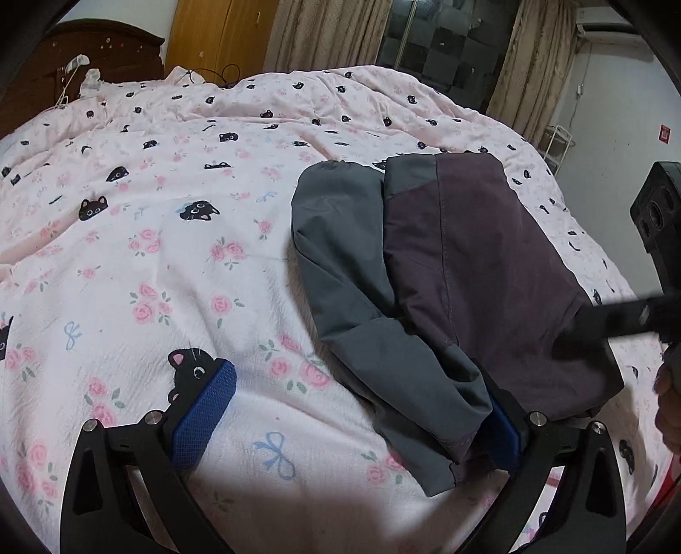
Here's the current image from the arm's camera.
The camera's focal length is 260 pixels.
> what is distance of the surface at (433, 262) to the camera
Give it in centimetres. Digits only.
12
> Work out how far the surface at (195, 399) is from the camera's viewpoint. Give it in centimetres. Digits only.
7
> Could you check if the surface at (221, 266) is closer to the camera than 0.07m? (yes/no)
No
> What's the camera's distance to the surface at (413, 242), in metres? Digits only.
0.12
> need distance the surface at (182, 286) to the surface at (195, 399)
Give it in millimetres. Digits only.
65
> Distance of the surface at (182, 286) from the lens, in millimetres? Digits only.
113
